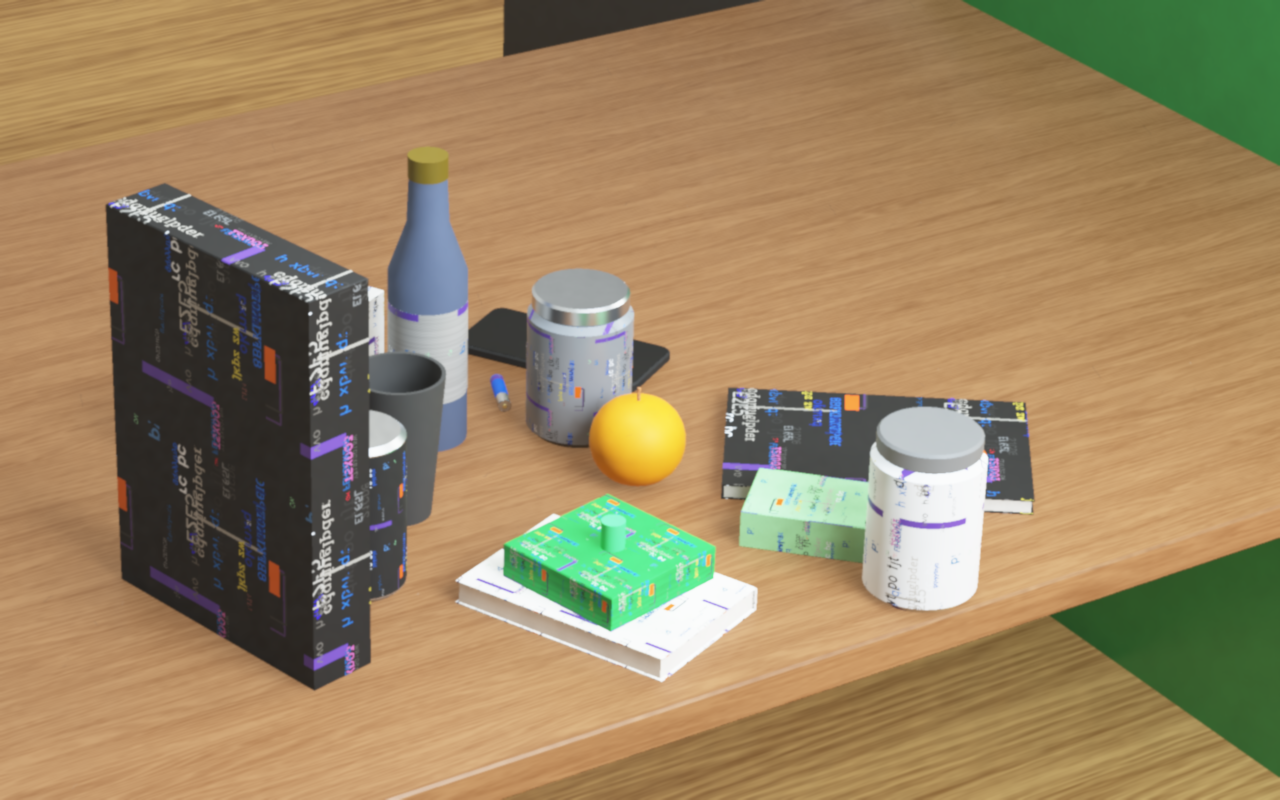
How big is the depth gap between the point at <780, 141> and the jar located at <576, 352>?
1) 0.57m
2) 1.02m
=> 1
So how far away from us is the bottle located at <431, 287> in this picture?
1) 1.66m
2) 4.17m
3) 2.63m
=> 3
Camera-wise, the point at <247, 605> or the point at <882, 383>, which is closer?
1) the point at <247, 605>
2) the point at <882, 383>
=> 1
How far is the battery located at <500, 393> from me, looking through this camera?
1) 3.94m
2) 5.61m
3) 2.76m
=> 3
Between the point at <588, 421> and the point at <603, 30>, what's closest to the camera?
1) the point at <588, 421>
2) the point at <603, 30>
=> 1
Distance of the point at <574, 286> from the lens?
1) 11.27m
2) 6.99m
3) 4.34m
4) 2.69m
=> 4
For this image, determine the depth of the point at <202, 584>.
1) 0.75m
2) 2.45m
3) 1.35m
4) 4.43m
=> 2
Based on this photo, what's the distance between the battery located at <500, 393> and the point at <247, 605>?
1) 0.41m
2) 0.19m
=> 1
